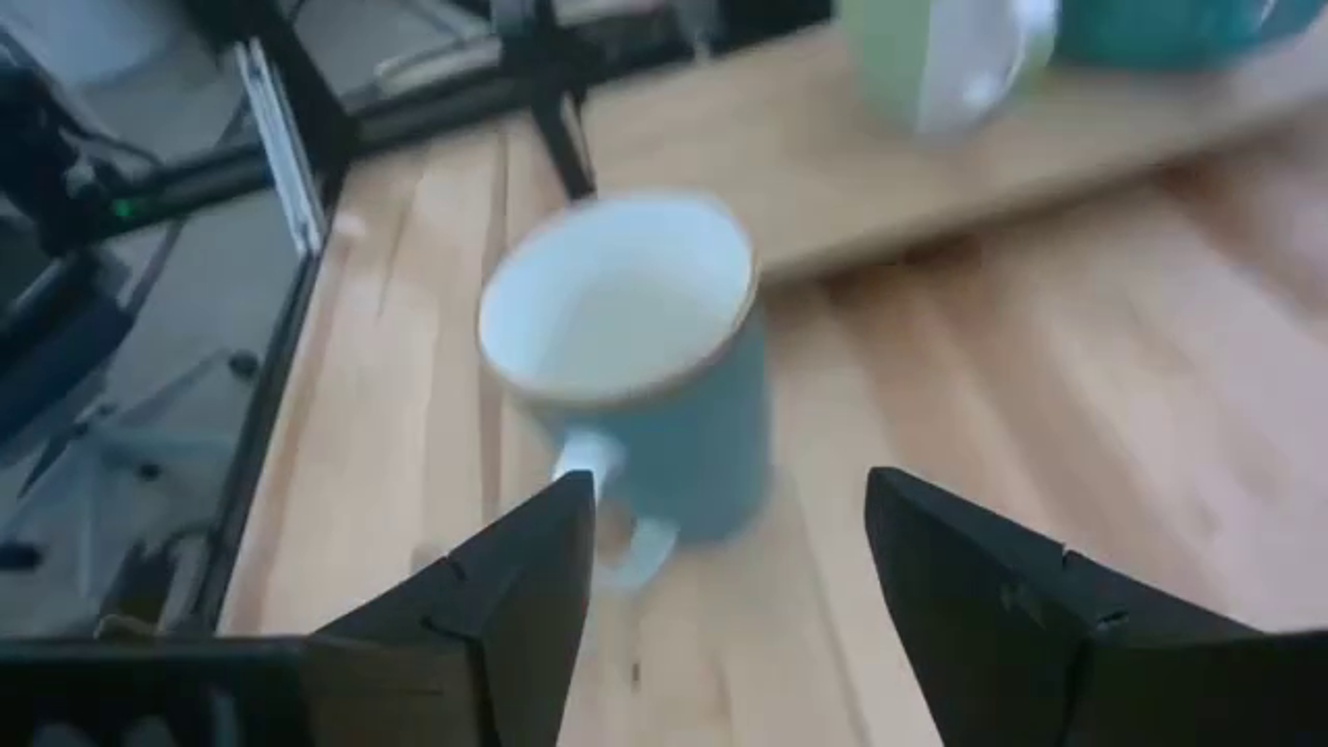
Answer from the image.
- the teal mug seen at [619, 318] longest visible dimension (cm): 14.0
- the teal mug seen at [619, 318] physical width (cm): 7.2
- the teal mug seen at [619, 318] z-depth (cm): 20.4
